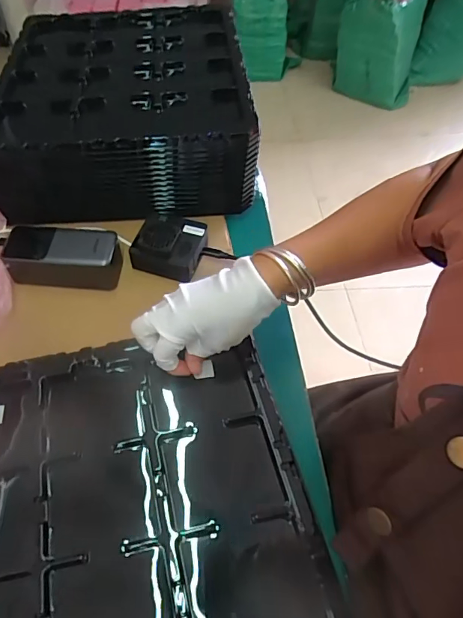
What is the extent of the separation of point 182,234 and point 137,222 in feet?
0.302

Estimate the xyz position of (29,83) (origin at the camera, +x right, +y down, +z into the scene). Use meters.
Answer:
(-0.273, -0.304, 0.540)

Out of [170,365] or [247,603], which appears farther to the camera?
[247,603]

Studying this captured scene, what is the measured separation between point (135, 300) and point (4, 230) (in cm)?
19.1

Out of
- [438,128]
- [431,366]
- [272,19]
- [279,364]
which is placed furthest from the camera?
[438,128]

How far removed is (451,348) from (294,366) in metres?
0.195

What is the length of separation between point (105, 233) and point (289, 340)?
237 millimetres

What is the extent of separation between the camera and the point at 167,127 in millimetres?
557

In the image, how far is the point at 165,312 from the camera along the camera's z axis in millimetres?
405

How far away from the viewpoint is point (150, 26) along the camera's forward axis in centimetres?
68.4

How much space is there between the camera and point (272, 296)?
40.5cm

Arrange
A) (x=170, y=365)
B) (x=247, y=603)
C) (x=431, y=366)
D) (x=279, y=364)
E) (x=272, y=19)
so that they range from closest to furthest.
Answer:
(x=431, y=366), (x=170, y=365), (x=279, y=364), (x=247, y=603), (x=272, y=19)

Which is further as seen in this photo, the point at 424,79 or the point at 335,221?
the point at 424,79

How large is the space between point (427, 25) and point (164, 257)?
222.7cm

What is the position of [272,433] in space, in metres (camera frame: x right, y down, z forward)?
(0.032, 0.110, 0.407)

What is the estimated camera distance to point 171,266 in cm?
49.6

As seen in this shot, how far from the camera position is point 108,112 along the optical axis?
0.539 m

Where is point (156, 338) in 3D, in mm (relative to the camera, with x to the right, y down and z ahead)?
(-77, 28, 424)

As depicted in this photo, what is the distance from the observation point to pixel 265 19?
201.3 centimetres

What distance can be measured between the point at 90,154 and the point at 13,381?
0.869 feet

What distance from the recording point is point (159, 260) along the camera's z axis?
19.40 inches

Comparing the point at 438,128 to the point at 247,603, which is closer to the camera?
the point at 247,603

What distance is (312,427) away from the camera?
442mm
